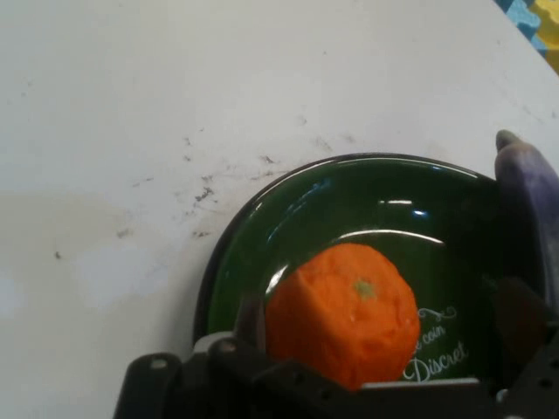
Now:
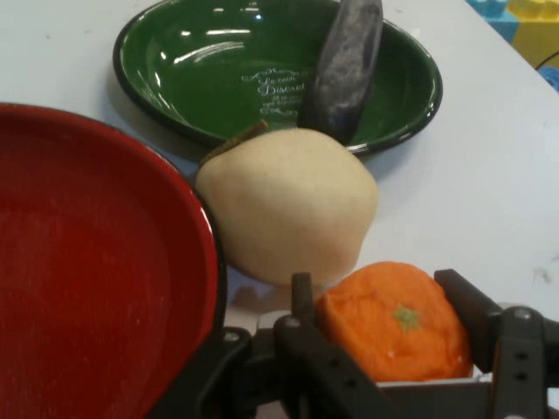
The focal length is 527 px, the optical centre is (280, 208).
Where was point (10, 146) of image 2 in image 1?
out of view
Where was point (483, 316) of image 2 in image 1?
on the gripper
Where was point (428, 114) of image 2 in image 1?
out of view
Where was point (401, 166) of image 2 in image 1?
out of view
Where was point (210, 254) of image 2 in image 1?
out of view
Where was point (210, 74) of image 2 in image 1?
hidden
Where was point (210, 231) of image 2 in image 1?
out of view
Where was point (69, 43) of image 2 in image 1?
[95, 269]
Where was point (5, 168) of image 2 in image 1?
out of view
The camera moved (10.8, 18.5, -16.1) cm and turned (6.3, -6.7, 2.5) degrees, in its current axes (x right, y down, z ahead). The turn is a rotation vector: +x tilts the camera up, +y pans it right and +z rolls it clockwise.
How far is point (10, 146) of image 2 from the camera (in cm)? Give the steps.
Match in image 1: out of view, so can't triangulate
Estimated depth ≈ 28.6 cm
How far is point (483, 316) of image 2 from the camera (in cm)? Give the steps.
Match in image 1: it moves with the camera, so can't triangulate
Estimated depth ≈ 14.5 cm
